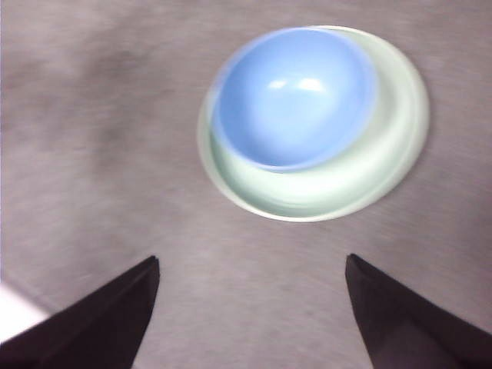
Query: What's the blue bowl at (294, 95)'s width?
Result: 0.138 metres
Query: quick check: the green plate at (384, 161) or the blue bowl at (294, 95) closer to cam?
Result: the green plate
Query: How far is the blue bowl at (294, 95) located from the green plate at (384, 161)?
Result: 0.116 metres
